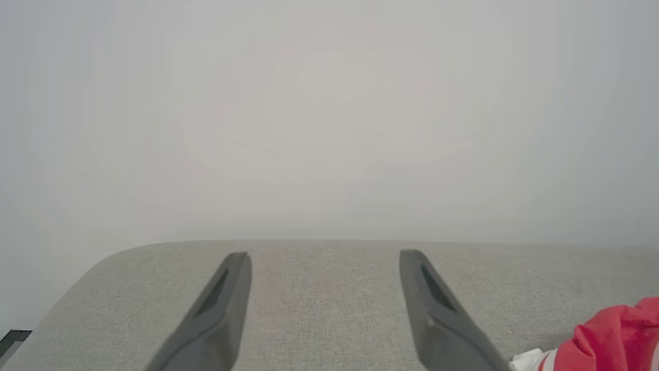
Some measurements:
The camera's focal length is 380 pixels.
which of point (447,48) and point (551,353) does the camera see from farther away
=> point (447,48)
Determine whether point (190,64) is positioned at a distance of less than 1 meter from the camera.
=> yes
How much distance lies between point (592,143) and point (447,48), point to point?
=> roughly 0.304 meters
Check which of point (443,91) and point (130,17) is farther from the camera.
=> point (443,91)
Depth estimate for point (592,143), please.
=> roughly 0.602 meters
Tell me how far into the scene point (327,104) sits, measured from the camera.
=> roughly 0.544 meters
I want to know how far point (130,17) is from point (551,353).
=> roughly 0.571 meters
